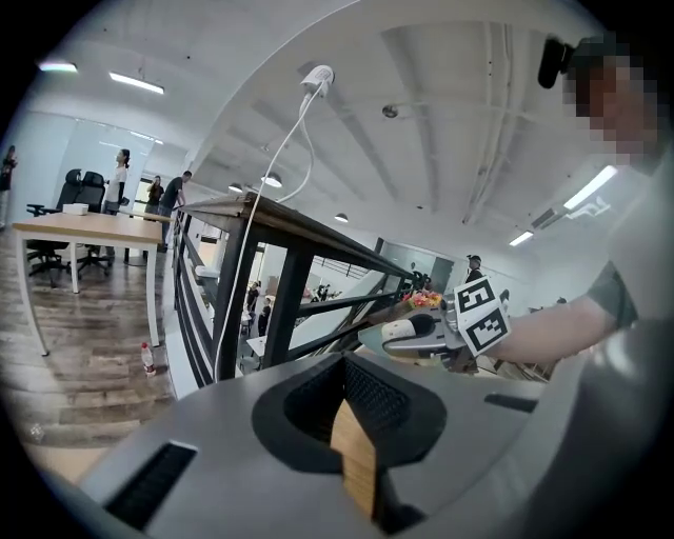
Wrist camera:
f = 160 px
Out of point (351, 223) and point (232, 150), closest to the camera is point (232, 150).
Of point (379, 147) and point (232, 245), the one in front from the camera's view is point (232, 245).
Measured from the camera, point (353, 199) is 6.72 m away.
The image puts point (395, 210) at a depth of 5.94 m.
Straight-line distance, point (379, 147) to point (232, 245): 4.32 m.
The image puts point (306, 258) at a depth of 0.37 m.
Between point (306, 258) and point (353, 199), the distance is 7.14 m.
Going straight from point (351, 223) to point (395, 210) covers 1.98 m.
